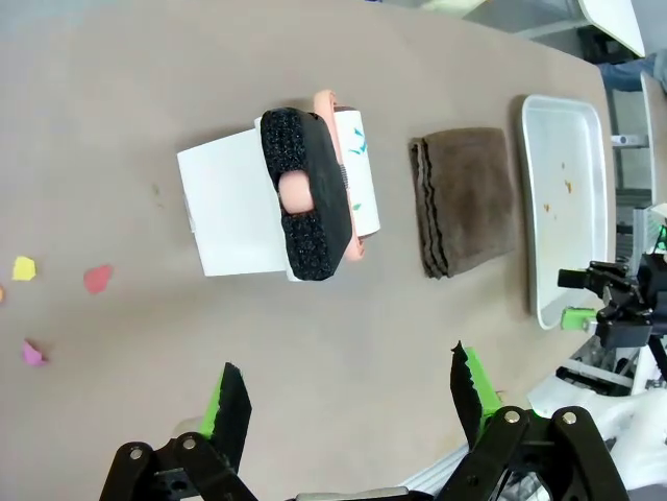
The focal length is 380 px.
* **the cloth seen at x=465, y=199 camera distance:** 418 mm
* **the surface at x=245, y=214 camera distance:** 260 mm
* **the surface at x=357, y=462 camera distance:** 418 mm
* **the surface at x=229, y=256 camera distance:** 279 mm
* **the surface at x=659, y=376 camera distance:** 1692 mm
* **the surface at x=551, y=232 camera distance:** 556 mm
